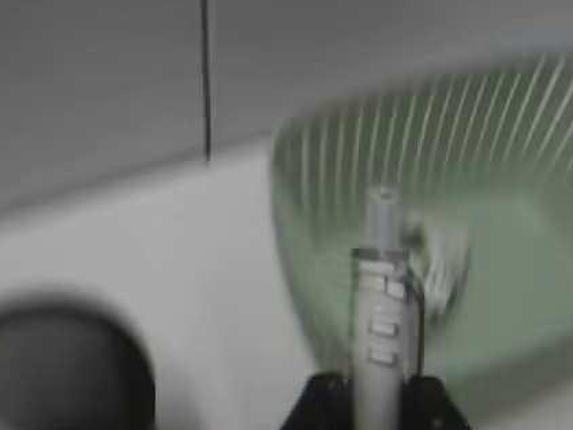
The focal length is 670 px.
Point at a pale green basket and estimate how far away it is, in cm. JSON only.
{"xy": [512, 150], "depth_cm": 43.9}
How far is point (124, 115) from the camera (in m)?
0.380
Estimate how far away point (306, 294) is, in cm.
28.9
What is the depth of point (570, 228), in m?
0.426
